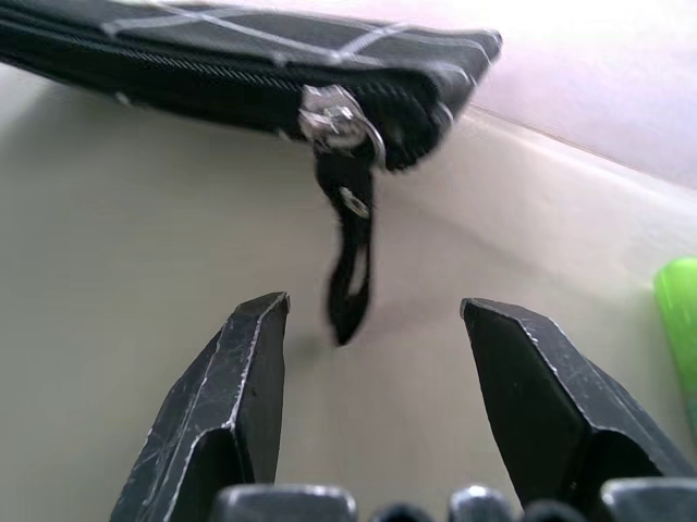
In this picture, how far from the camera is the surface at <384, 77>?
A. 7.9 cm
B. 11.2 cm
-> A. 7.9 cm
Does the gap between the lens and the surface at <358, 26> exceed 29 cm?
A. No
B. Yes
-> A. No
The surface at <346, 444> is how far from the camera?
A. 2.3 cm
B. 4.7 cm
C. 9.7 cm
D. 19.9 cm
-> C. 9.7 cm
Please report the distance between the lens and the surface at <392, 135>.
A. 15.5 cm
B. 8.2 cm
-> B. 8.2 cm
